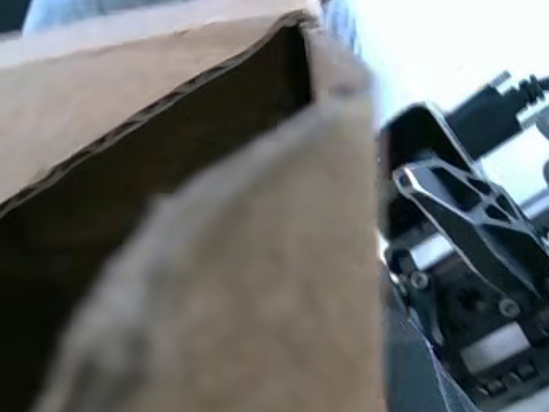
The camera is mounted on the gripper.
Using depth, how far is pixel [160, 296] from pixel [483, 296]?
Answer:
approximately 5.9in
Where along the depth axis is pixel [478, 256], counting from the camera?
Answer:
approximately 7.0in
Please report the distance between the lens and pixel [430, 321].
Answer:
approximately 7.9in
the depth at pixel [483, 296]?
Answer:
approximately 7.3in
Estimate the real-world distance between pixel [430, 321] and pixel [478, 256].
Answer:
approximately 1.3in
Between pixel [235, 404] and pixel [424, 319], how much farther out is the latter?
Answer:
approximately 5.5in
please estimate depth for pixel [160, 296]
Answer:
approximately 2.2in
Is pixel [314, 218] out past 1.4in from the camera? Return a boolean.
Answer:
true
